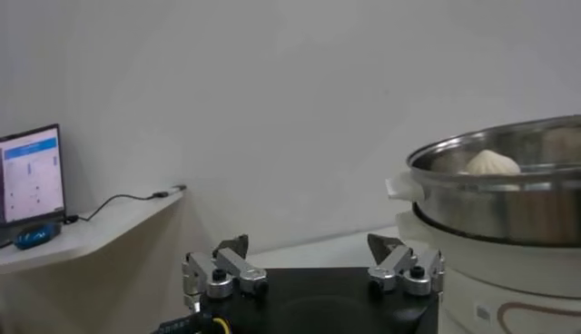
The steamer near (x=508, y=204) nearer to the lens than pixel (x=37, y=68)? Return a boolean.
True
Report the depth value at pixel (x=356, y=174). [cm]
73.3
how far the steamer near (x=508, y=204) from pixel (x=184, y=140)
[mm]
674
